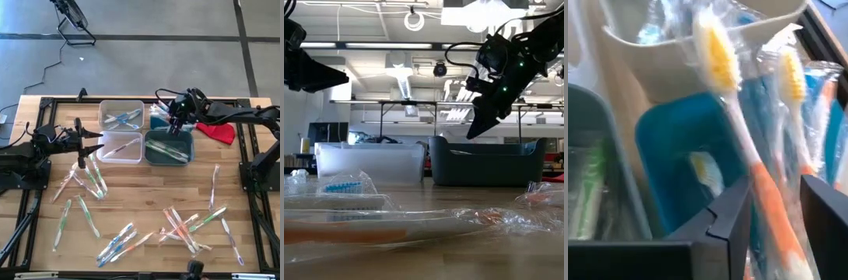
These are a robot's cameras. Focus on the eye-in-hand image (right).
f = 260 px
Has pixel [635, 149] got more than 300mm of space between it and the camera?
No.

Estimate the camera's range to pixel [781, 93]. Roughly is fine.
134mm.

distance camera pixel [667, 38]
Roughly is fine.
201mm.

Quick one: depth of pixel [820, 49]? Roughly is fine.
234mm.

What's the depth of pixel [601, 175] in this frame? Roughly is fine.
181mm.

